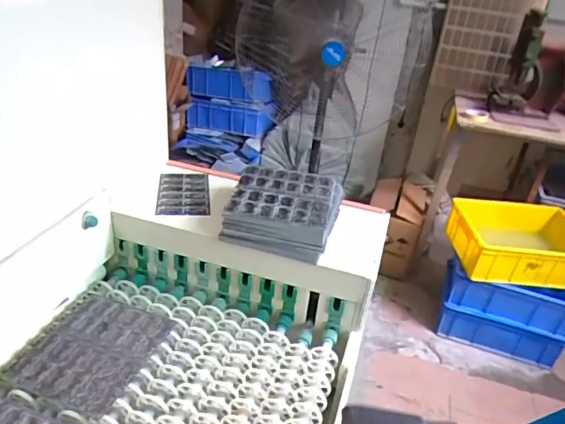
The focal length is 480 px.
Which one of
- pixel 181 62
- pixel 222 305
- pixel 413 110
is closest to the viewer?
pixel 222 305

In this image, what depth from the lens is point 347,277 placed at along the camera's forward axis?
668 millimetres

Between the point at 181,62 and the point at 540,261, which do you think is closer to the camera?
the point at 540,261

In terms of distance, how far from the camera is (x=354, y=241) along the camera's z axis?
2.880 ft

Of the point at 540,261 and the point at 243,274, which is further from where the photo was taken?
the point at 540,261

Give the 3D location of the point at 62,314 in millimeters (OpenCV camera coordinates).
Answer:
(-318, 148, 688)

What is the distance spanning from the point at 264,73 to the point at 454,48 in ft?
2.884

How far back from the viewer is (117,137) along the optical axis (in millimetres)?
879

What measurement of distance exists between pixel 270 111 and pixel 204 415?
2.072 meters

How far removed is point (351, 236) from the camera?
34.29 inches

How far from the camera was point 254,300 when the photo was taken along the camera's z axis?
0.746 m

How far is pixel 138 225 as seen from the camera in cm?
74.0

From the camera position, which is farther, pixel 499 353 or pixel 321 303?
pixel 499 353

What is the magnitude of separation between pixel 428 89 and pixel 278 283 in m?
1.889

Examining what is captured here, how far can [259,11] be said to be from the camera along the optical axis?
1.895m

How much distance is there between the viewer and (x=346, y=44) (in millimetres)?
1436

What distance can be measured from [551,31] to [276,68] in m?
1.178

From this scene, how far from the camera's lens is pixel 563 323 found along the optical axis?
182.0 cm

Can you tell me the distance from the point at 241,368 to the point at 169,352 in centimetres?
9.9

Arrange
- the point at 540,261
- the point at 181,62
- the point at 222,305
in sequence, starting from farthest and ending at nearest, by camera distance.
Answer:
the point at 181,62, the point at 540,261, the point at 222,305

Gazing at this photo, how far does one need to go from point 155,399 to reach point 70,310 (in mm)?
213

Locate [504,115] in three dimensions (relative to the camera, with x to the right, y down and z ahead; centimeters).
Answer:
(85.6, -37.3, 184.0)

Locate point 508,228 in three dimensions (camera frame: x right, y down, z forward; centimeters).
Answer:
(90.7, 6.6, 191.5)
